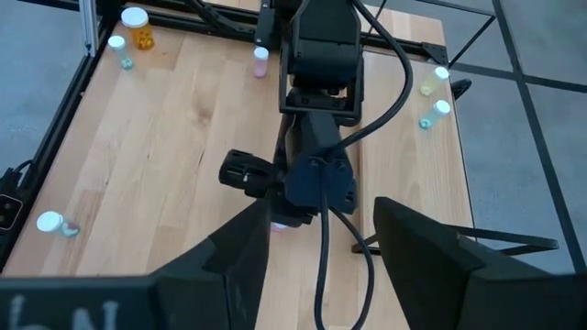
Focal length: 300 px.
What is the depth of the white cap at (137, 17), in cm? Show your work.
Actual size ≈ 4.7 cm
Edge pixels: (121, 17), (148, 17)
Size in pixels = 148 - 121 = 27 px
Depth = focal length × actual size / size in pixels = 300 × 4.7 / 27 = 52.2 cm
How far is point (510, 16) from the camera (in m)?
2.215
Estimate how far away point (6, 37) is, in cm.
139.1
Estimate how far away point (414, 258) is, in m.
0.076
